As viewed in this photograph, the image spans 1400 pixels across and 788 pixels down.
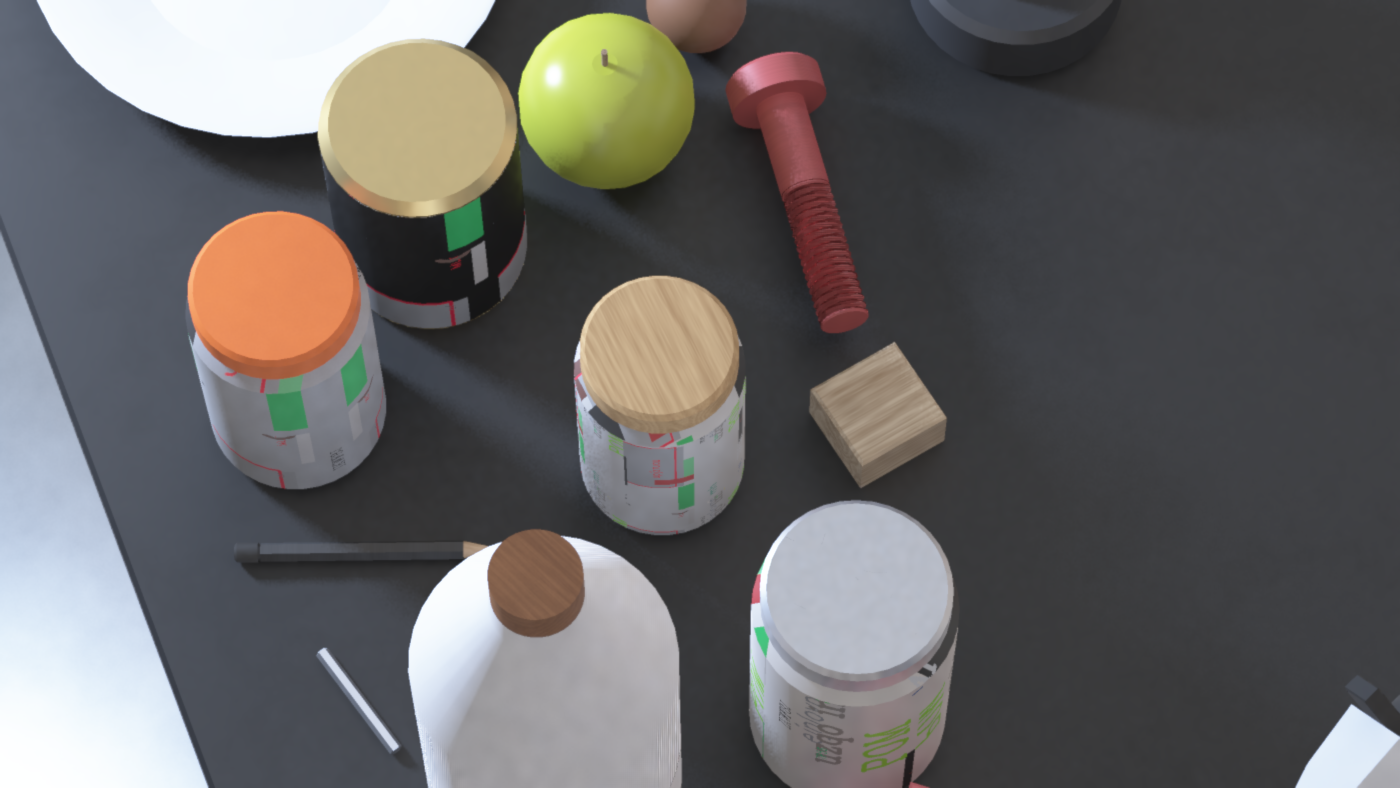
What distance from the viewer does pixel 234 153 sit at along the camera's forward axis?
6.059 feet

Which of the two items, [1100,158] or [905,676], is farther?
[1100,158]

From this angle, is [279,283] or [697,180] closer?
[279,283]

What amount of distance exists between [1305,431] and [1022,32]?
19.2 cm

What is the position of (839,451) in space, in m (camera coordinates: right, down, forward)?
(0.054, 0.022, 1.789)

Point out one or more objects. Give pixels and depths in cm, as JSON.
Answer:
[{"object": "bolt", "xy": [801, 177], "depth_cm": 181.0}, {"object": "jar", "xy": [660, 405], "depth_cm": 168.1}]

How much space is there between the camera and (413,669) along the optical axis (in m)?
1.511

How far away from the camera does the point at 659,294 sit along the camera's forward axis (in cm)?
169.8

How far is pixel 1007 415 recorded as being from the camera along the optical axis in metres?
1.801

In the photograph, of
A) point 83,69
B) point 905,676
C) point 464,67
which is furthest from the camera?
point 83,69

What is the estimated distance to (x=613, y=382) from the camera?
1684 mm

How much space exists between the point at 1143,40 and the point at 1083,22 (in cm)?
4.3

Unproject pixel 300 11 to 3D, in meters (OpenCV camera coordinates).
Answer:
(-0.160, -0.153, 1.867)

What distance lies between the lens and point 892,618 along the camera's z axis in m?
1.624

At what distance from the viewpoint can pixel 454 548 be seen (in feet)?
5.816

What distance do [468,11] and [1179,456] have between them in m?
0.332

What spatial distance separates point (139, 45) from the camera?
1853 millimetres

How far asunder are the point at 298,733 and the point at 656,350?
0.206 meters
